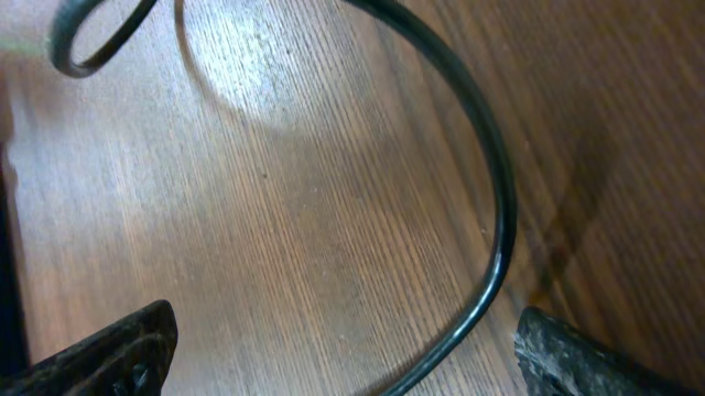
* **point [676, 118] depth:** 3.6 inches.
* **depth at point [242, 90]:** 6.4 inches.
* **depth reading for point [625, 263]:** 3.7 inches.
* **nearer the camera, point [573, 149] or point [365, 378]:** Point [573, 149].
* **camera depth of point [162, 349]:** 3.4 inches.
